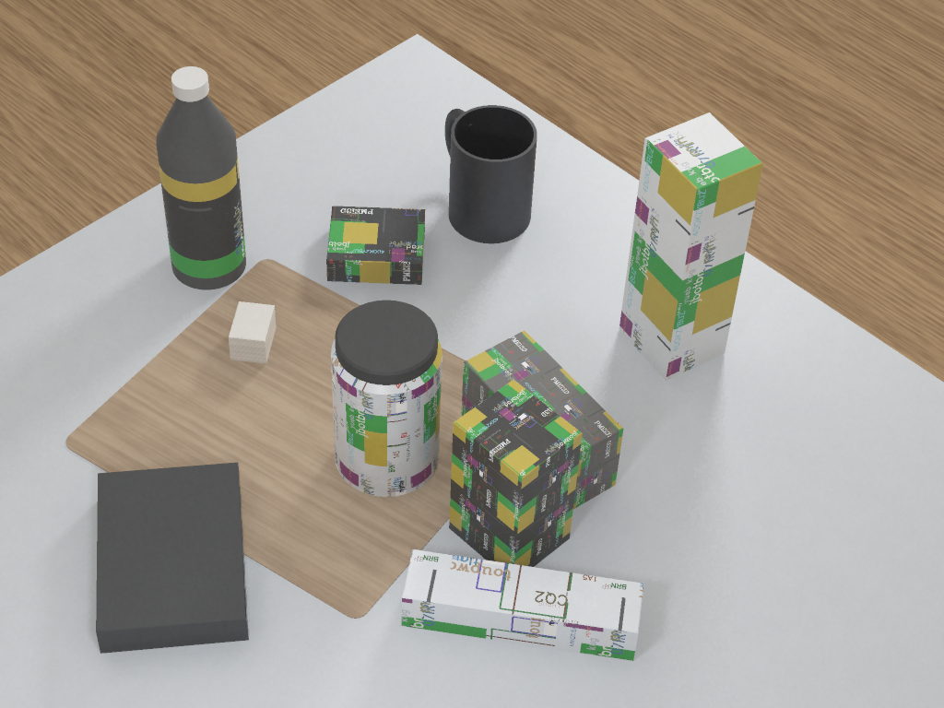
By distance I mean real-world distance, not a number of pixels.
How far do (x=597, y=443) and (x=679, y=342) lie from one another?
16.1 centimetres

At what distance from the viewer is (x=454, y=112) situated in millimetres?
1680

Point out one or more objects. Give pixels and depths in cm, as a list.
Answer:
- bottle (200, 186): 154.2 cm

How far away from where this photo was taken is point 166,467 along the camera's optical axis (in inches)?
57.37

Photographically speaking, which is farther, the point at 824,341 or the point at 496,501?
the point at 824,341

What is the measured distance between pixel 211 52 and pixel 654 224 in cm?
168.5

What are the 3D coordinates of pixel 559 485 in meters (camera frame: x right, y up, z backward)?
(0.067, -0.100, -1.386)

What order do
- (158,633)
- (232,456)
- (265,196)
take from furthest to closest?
(265,196) → (232,456) → (158,633)

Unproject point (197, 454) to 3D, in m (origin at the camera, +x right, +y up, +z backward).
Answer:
(-0.228, -0.083, -1.506)

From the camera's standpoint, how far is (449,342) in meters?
1.601

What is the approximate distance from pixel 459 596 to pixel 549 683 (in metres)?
0.094

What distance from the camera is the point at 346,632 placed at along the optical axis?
1.394 meters

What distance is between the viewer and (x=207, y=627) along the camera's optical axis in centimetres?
136.5

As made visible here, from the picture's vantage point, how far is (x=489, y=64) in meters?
3.023

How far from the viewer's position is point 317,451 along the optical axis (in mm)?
1512

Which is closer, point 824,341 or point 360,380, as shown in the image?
point 360,380

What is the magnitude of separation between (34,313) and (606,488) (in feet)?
1.746

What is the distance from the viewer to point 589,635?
1.369 metres
